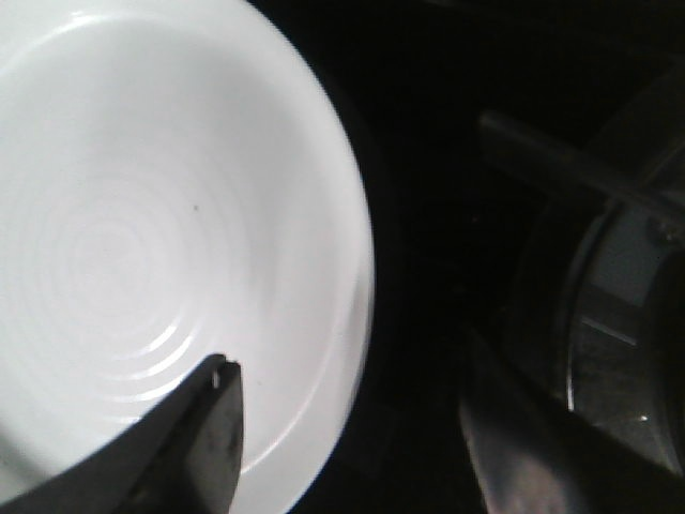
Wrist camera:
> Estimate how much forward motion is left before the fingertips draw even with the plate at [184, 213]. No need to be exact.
The along-axis distance from the fingertips to the plate works out to 59 millimeters.
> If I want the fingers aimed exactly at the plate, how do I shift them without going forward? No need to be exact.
To face the plate head-on, the hand should translate 52 millimeters left and 22 millimeters up.
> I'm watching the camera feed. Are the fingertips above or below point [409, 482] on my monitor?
The fingertips appear above point [409, 482] in the photo.
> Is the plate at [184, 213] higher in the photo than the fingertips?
Yes.
